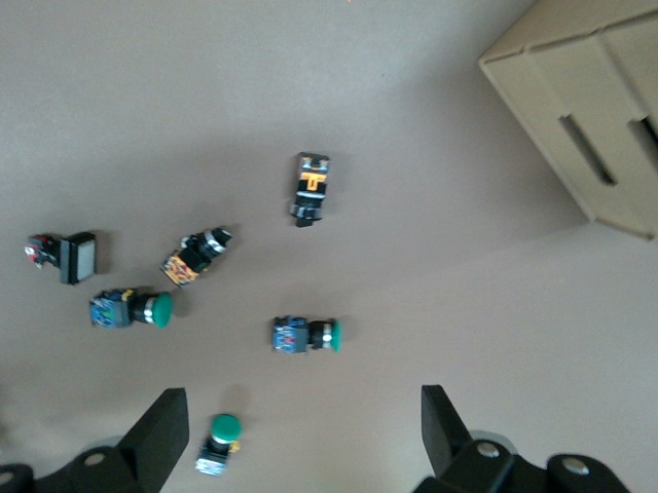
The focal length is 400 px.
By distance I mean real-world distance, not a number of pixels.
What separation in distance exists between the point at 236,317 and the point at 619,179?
0.419 m

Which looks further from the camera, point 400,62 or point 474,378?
point 474,378

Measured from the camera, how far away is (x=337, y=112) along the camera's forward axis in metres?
0.413

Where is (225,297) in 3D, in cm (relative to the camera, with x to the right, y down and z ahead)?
(-12.4, 5.8, 46.6)

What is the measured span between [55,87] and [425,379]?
535 millimetres

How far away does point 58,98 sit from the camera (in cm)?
38.4

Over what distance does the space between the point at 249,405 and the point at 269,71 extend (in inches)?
15.85

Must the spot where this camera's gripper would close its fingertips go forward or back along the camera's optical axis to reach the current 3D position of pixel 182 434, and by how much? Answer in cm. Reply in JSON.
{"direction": "back", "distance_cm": 2.0}

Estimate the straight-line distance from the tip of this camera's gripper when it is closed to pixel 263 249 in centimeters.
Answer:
30.1

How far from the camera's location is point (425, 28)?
395 millimetres

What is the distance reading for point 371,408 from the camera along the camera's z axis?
0.537 meters

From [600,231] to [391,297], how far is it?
27.1 centimetres

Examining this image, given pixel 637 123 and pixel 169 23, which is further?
pixel 169 23

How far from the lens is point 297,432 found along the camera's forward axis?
538mm

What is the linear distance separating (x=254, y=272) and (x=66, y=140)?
0.233 meters

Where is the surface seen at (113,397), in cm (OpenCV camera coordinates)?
(-27.3, 18.8, 49.4)

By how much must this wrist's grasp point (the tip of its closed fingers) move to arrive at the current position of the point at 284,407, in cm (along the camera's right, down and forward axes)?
(-5.1, 15.0, 35.8)

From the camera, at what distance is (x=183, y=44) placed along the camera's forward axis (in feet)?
1.247

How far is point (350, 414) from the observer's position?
1.760 feet

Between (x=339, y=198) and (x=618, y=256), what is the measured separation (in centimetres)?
36.3

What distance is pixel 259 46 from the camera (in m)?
0.387

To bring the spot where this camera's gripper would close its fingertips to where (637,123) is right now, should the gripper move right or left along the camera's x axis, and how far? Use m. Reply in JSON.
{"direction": "right", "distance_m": 0.231}

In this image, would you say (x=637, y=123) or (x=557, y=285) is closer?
(x=637, y=123)

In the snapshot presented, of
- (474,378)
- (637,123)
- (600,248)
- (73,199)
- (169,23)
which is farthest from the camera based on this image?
(474,378)

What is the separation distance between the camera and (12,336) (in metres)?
0.456

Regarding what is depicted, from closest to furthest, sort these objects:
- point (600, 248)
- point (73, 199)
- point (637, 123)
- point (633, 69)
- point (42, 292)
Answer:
point (633, 69) → point (637, 123) → point (73, 199) → point (42, 292) → point (600, 248)

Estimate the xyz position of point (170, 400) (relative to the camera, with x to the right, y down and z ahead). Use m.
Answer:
(-0.056, 0.053, 0.138)
